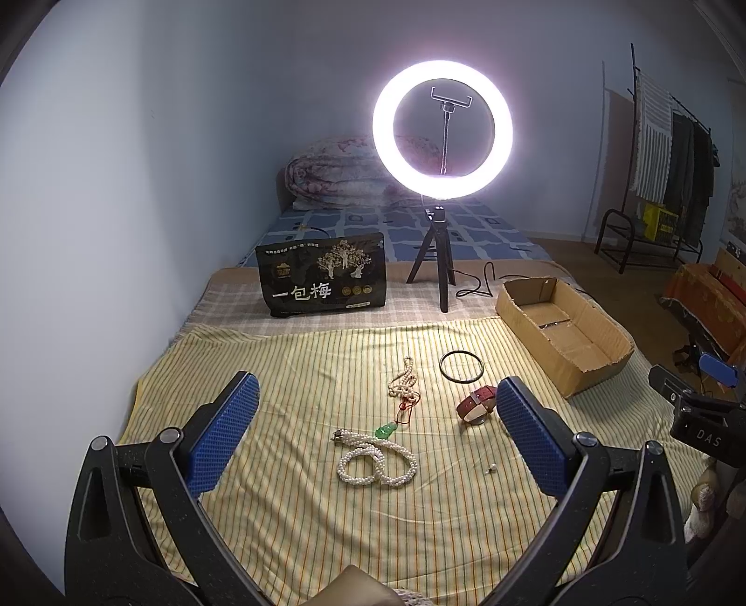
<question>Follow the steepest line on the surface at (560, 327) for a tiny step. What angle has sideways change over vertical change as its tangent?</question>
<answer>89°</answer>
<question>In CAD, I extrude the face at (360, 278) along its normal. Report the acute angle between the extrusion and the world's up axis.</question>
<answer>76°</answer>
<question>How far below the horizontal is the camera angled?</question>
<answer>34°</answer>
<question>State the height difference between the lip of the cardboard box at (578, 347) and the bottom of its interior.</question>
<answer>57 mm</answer>
